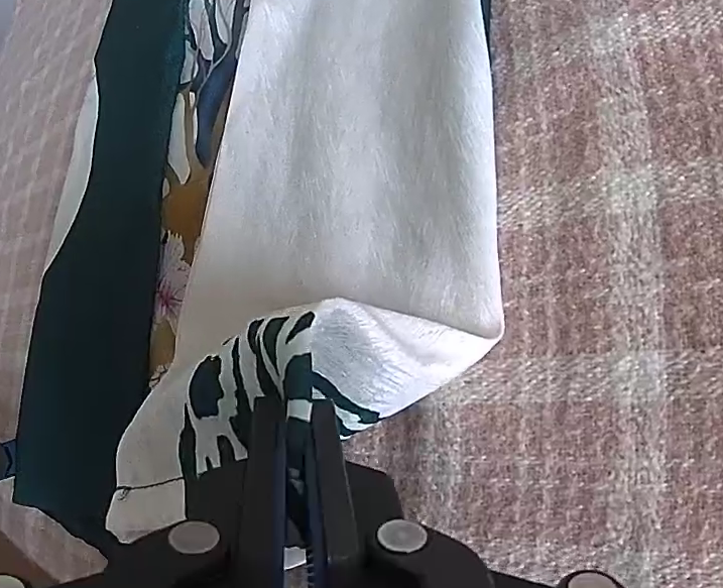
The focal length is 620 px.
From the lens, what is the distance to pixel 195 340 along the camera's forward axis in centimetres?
20.0

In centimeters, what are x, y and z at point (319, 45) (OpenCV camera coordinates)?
(-1.3, -8.4, 19.9)

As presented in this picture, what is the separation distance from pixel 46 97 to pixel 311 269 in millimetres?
355

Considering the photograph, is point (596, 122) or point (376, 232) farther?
point (376, 232)

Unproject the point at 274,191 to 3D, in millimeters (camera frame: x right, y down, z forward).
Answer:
(-28, -33, 199)

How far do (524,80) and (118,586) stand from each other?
0.143 metres

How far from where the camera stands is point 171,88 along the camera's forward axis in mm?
261

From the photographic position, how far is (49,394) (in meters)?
0.276

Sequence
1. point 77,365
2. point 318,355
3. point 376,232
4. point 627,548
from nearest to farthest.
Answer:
1. point 627,548
2. point 318,355
3. point 376,232
4. point 77,365

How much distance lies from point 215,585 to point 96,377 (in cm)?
19.7

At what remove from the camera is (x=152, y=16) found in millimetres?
290

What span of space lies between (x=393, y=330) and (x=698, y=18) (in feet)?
0.343

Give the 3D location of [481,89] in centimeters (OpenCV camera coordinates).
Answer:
(3.2, -5.2, 15.2)

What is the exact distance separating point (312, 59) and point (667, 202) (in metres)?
0.129

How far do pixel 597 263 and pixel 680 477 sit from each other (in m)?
0.049

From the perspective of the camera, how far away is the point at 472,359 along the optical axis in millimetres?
141

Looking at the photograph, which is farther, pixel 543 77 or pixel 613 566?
pixel 543 77

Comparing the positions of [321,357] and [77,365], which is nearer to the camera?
[321,357]

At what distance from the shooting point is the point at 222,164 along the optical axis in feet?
0.693

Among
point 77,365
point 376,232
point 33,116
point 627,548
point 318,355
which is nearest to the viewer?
point 627,548

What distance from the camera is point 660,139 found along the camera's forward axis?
0.124 meters

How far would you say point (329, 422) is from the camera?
0.371ft

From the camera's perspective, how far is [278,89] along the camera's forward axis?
20.5 cm
